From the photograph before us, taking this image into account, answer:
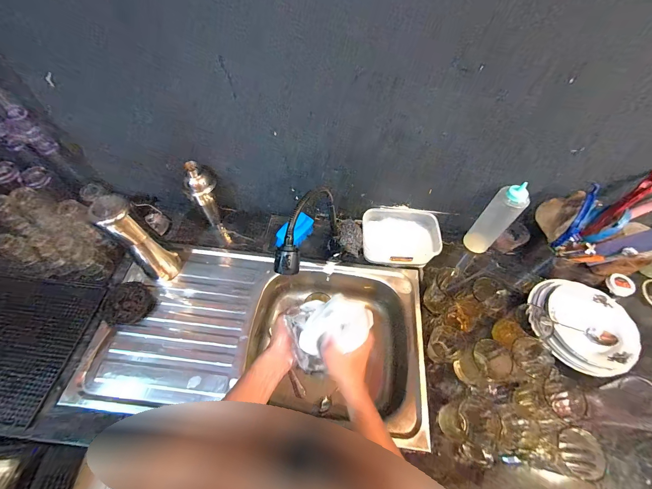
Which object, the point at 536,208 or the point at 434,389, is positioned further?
the point at 536,208

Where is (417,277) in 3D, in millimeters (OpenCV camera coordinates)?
(244, 88, 778)

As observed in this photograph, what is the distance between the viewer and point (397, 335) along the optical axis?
78.4 centimetres

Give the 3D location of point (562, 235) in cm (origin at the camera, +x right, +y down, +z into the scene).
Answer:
(51.6, -2.0, 63.5)

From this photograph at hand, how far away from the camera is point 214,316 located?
712 mm

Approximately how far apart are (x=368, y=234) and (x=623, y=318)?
60.2 centimetres

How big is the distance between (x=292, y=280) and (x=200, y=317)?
261 mm

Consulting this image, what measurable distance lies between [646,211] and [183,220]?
1.14m

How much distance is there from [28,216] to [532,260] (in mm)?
1238

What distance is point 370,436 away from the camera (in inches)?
16.57

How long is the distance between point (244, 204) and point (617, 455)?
1008 mm

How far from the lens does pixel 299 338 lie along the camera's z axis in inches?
19.11

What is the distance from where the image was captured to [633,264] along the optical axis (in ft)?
2.46

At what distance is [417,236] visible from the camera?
805mm

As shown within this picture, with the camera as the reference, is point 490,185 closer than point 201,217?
Yes

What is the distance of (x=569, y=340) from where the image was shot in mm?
655

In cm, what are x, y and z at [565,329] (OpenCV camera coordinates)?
(54.7, 19.5, 66.5)

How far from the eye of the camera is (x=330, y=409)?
69.0 centimetres

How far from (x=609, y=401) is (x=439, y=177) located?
1.821 feet

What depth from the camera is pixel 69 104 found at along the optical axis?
0.64 metres

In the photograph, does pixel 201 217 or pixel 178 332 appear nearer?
pixel 178 332
